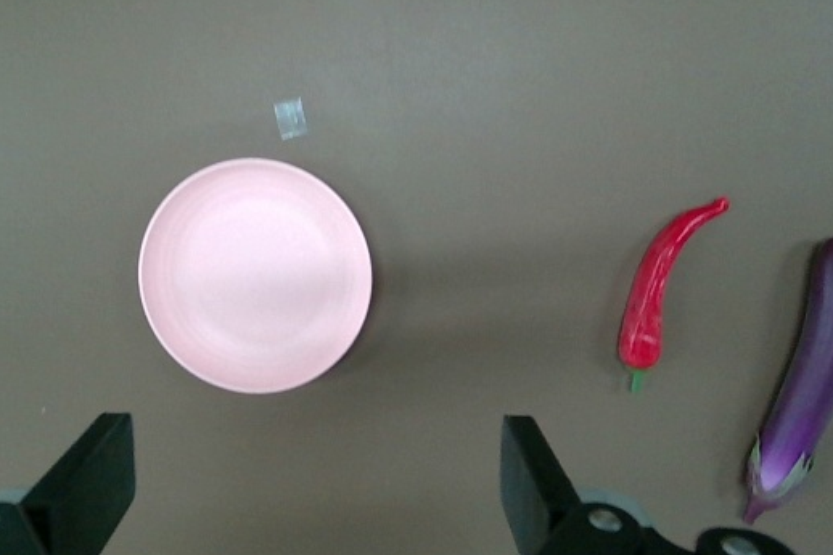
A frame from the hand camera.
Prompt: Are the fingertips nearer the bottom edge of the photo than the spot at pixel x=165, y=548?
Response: No.

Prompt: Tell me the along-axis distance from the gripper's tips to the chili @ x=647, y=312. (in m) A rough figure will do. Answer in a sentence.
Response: The chili @ x=647, y=312 lies ahead of the gripper tips, along the gripper axis, by 0.34 metres.

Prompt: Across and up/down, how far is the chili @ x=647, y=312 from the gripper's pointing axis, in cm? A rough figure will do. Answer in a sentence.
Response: The in-plane displacement from the gripper axis to the chili @ x=647, y=312 amounts to 24 centimetres right and 6 centimetres down.

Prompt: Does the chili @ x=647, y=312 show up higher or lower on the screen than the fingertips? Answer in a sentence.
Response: In the image, the chili @ x=647, y=312 appears higher than the fingertips.

